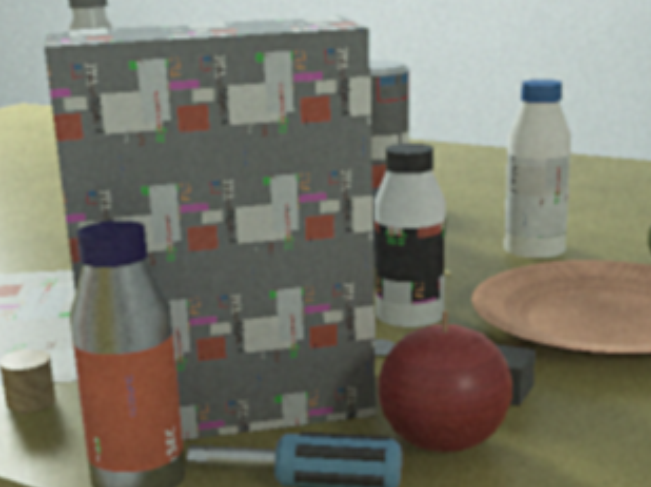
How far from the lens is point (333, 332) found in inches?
21.89

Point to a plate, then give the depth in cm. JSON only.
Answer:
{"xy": [607, 306], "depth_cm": 70.9}

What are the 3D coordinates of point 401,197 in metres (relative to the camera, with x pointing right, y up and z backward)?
(0.047, 0.028, -0.677)

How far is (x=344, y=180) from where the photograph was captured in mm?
535

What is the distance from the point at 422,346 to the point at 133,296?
13.8cm

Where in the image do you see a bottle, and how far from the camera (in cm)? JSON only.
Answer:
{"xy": [125, 365], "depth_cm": 47.9}

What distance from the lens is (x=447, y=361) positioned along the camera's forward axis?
1.664 ft

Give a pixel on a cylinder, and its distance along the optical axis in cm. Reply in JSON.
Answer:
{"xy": [28, 380], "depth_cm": 58.8}

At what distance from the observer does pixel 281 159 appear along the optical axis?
52.5cm

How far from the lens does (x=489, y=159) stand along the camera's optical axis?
1.142 m

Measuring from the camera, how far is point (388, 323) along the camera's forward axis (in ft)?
2.308

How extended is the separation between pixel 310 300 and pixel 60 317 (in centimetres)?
25.4

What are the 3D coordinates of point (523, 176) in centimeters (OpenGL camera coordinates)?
(14.6, 4.9, -81.1)

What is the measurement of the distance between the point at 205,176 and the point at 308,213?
54mm

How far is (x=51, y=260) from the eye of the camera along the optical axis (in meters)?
0.858

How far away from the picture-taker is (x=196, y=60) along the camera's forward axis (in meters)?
0.504
